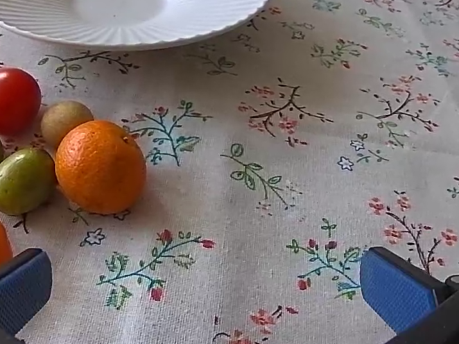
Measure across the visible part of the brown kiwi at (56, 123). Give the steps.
Actual span ≈ 2.7 cm
Edges: (40, 137), (81, 103)
Apparent span = √((81 - 40)² + (137 - 103)²) = 53 px
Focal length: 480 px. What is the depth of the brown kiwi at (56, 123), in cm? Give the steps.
Distance = focal length × actual span / apparent span = 480 × 2.7 / 53 = 24.5 cm
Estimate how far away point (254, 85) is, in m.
0.29
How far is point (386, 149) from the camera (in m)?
0.27
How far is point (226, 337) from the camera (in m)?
0.18
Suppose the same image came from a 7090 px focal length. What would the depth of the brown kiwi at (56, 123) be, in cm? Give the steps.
Distance = focal length × actual span / apparent span = 7090 × 2.7 / 53 = 361.2 cm
